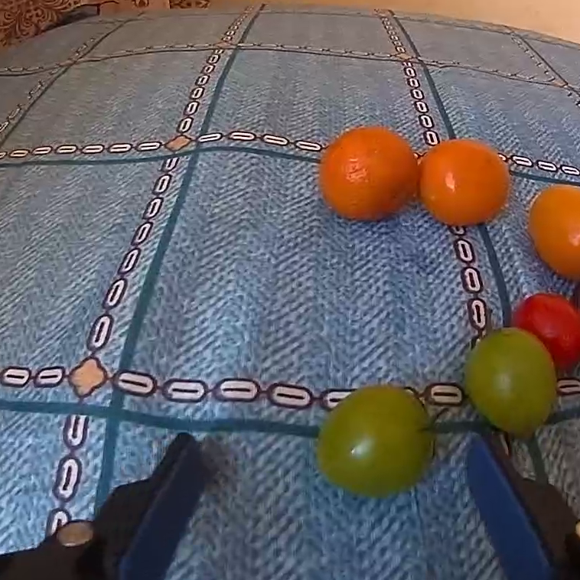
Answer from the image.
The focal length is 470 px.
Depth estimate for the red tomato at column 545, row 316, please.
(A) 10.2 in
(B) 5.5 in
B
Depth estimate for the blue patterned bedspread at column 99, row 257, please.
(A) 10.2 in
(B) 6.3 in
B
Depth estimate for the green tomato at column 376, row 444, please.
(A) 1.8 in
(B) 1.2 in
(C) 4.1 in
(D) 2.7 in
C
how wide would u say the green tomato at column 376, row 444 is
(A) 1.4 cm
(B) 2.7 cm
B
